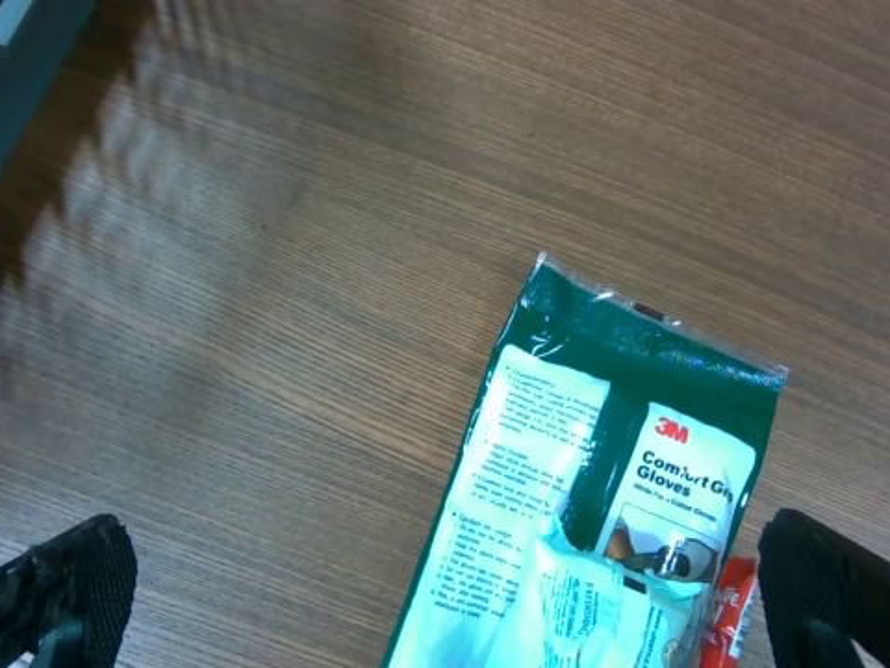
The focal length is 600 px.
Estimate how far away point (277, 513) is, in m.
0.265
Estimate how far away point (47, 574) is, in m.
0.074
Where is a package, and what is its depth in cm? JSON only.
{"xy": [618, 435], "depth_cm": 26.9}
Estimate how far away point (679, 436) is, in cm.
27.1
